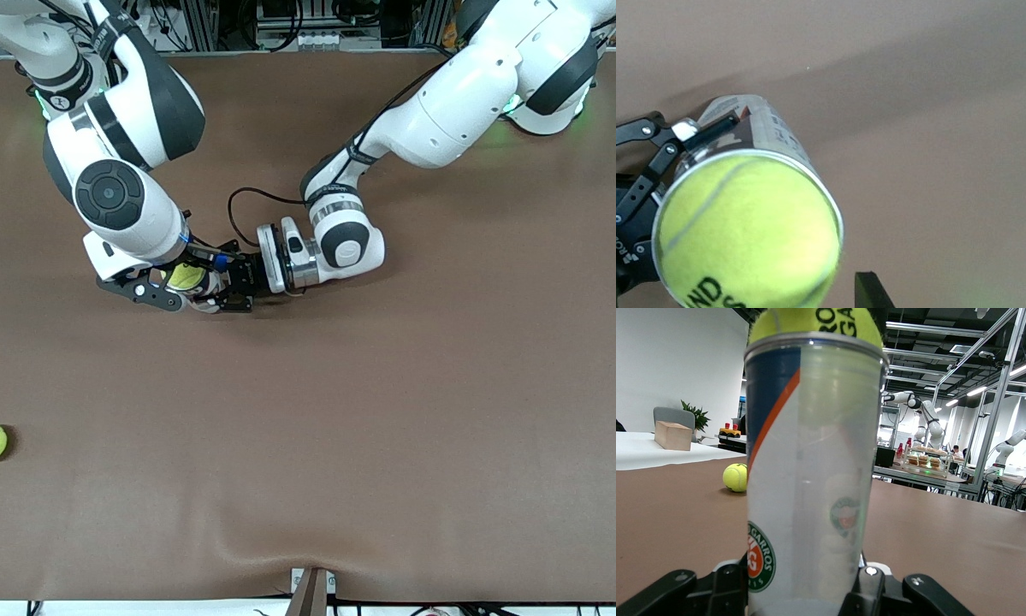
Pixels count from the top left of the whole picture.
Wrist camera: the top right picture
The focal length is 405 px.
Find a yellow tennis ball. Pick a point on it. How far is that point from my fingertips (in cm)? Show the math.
Where the fingertips would meet: at (736, 280), depth ≈ 16.4 cm
Yellow tennis ball: at (746, 241), depth ≈ 16.3 cm
Ahead = object depth − fingertip depth = 16.3 − 16.4 = -0.1 cm
Right of the fingertips ≈ 0.4 cm
Down from the fingertips ≈ -1.6 cm
Distance = √(ahead² + right² + down²) = √((-0.1)² + 0.4² + (-1.6)²) = 1.7 cm
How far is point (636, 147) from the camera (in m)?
0.354
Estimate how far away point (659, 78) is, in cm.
34.2
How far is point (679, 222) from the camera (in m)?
0.169
